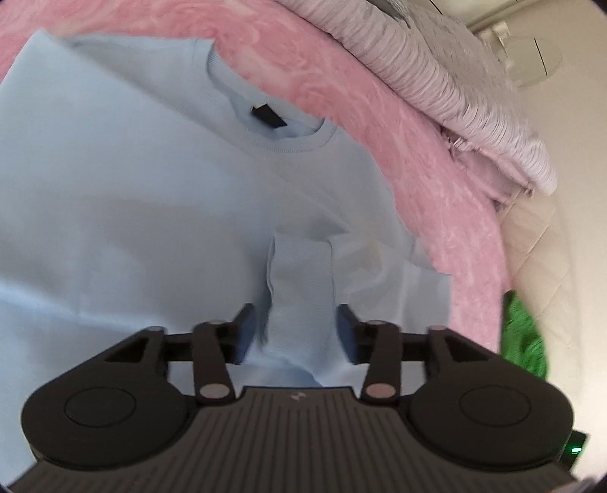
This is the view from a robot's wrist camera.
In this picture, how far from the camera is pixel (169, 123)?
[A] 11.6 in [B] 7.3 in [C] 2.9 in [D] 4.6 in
B
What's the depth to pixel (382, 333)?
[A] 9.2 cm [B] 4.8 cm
A
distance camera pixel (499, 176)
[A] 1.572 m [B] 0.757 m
B
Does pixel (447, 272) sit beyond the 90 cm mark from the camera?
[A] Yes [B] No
B
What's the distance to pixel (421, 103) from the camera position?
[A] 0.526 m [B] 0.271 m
A
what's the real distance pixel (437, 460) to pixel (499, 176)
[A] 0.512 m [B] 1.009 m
B
